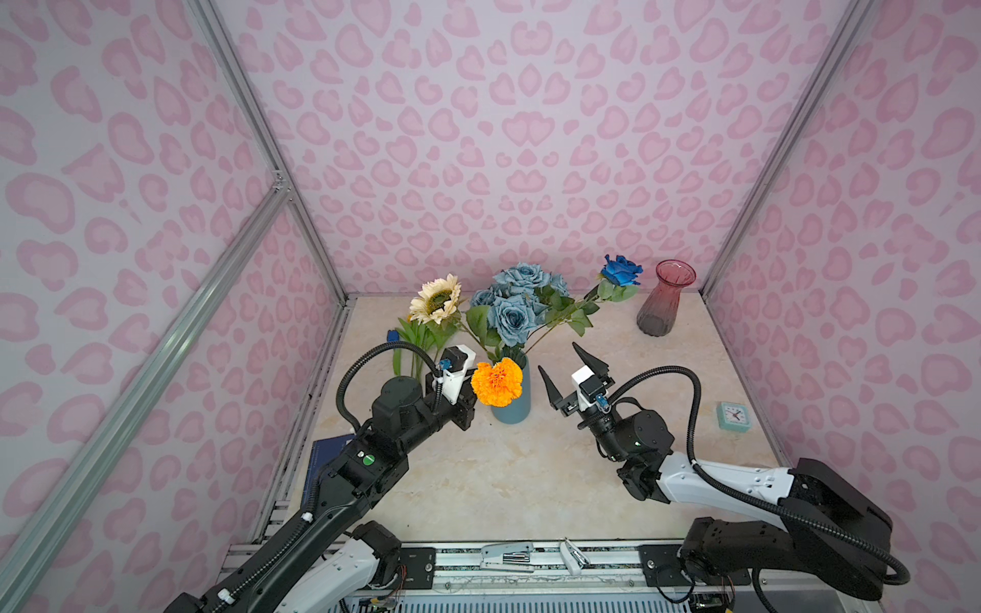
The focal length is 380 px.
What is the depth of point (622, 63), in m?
0.80
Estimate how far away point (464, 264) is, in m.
1.17
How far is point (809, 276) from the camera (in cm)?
87.7
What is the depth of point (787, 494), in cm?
45.7
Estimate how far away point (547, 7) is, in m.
0.72
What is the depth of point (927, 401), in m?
0.64
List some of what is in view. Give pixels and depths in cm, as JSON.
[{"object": "small teal clock", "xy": [734, 417], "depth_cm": 93.3}, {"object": "red glass vase", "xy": [657, 316], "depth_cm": 107.0}, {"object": "aluminium base rail", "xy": [582, 577], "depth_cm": 73.8}]
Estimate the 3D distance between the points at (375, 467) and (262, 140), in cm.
78.0
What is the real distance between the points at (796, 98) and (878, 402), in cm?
65.6
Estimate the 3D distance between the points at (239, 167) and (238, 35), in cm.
24.0
